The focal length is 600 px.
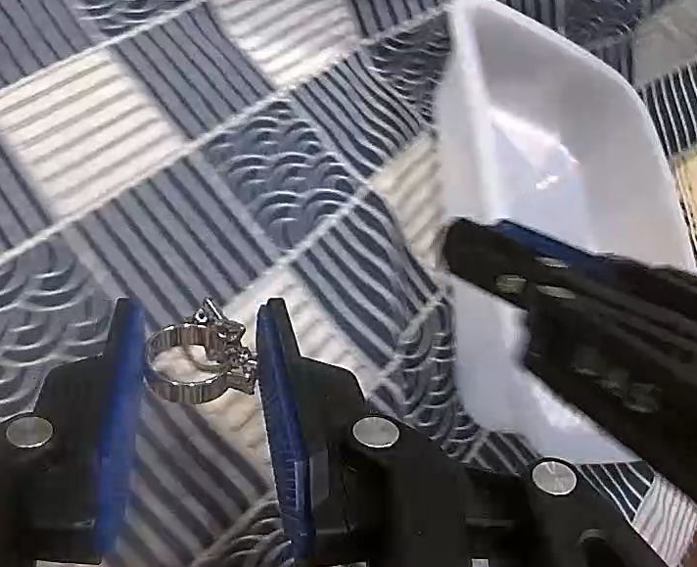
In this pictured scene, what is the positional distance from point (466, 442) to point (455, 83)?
20.8cm

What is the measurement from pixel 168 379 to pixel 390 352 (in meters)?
0.12

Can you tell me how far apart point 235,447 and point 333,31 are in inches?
9.95

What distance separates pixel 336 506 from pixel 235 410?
0.19 m

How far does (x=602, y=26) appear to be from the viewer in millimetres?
400

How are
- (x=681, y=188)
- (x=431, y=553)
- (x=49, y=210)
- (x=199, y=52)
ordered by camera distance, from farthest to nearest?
(x=681, y=188), (x=199, y=52), (x=49, y=210), (x=431, y=553)

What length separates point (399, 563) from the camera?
6.1cm

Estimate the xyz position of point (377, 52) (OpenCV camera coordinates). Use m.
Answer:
(0.023, -0.148, 0.377)

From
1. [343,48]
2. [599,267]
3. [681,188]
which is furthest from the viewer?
[681,188]

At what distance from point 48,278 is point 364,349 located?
152 millimetres

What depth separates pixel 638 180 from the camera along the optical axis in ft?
1.39

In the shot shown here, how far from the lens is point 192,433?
24.1cm

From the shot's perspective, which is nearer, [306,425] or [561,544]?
[561,544]

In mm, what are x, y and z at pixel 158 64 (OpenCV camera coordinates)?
(-99, -116, 294)

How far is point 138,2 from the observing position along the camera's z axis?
0.30 meters

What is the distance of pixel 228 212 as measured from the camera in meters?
0.29

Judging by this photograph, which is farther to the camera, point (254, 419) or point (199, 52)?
point (199, 52)

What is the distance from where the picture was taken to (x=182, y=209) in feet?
0.90

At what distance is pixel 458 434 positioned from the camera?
313 millimetres

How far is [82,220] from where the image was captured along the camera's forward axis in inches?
9.63

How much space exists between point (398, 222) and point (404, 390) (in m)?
0.09

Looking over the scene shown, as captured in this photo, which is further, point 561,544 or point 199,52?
point 199,52

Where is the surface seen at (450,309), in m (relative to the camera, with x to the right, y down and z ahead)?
(0.058, 0.016, 0.340)
